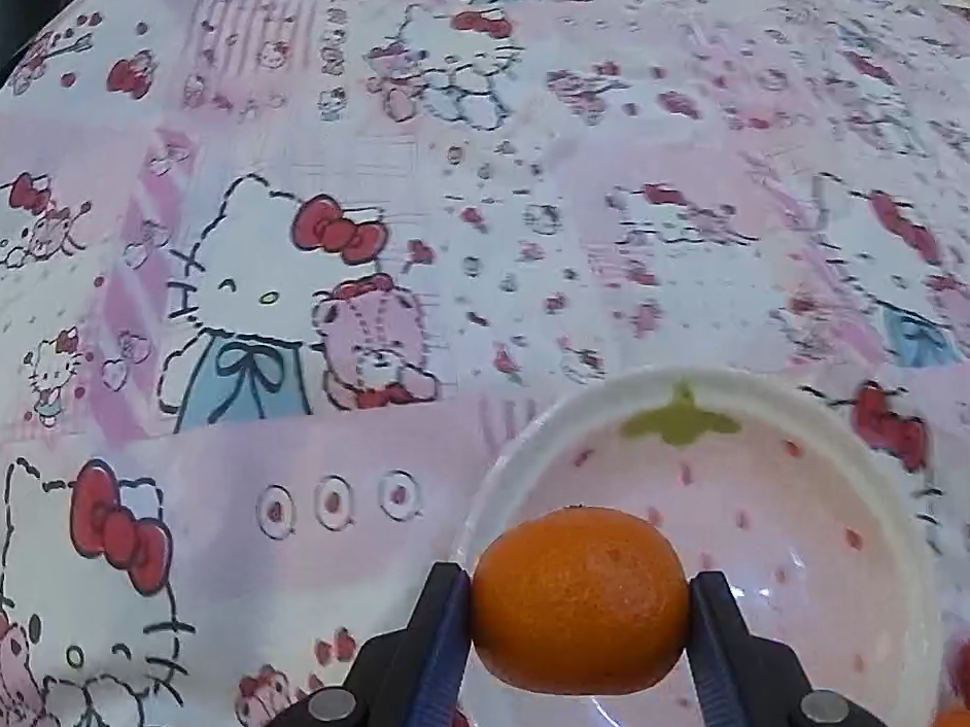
The camera's distance to the pink cartoon-cat bedsheet at x=325, y=340 comes out to 22cm.
The real-world width of the orange tangerine at x=577, y=601 is close to 4cm.
Of the orange tangerine at x=577, y=601 and the white strawberry-print bowl at x=816, y=520, the camera is farther from the white strawberry-print bowl.
Straight-line distance, the orange tangerine at x=577, y=601 to the white strawberry-print bowl at x=816, y=520: 19cm.
